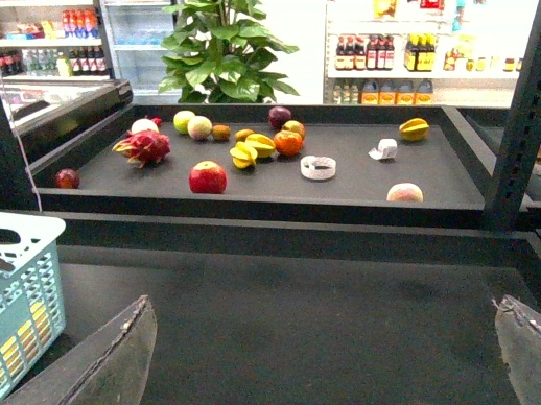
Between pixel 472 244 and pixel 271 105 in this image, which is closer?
pixel 472 244

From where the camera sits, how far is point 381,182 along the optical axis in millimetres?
1088

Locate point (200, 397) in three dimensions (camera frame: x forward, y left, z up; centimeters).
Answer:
(56.2, 9.6, -26.6)

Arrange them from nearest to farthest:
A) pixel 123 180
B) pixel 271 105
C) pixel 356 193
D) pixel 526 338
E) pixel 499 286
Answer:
pixel 526 338 < pixel 499 286 < pixel 356 193 < pixel 123 180 < pixel 271 105

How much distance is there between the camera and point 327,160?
115.3 cm

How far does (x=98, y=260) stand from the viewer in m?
0.843

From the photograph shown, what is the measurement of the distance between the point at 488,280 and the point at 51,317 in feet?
2.380

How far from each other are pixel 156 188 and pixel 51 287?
52.9cm

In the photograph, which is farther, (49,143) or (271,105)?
(271,105)

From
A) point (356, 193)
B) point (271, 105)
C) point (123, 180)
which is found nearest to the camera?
point (356, 193)

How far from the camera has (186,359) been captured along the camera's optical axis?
24.28 inches

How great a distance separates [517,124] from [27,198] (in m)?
0.999

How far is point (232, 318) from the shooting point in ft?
2.244

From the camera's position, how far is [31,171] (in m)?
1.067

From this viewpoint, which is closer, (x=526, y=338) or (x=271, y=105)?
(x=526, y=338)

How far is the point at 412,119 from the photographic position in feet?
4.418

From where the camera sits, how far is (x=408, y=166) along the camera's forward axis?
1162 millimetres

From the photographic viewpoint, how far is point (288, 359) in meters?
0.608

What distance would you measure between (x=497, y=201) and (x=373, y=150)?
54.5 centimetres

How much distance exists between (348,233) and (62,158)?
83.9 cm

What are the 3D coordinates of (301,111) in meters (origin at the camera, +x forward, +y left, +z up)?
(1.515, -0.113, 0.331)

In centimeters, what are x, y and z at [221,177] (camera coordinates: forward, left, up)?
(105.5, 12.1, 6.1)

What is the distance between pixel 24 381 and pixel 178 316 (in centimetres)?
23.1
